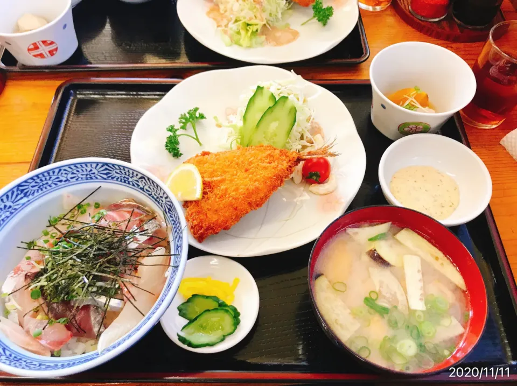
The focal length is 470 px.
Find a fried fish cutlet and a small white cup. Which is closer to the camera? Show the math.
Fried fish cutlet: at (239, 184), depth ≈ 37.8 cm
Small white cup: at (424, 76), depth ≈ 42.9 cm
Depths: 37.8 < 42.9
Answer: fried fish cutlet
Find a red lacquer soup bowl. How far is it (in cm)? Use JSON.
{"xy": [439, 243], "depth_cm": 32.9}
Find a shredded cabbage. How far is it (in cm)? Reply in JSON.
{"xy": [302, 121], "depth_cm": 41.8}
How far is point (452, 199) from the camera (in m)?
0.378
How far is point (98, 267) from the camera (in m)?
0.300
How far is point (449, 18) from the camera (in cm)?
50.7
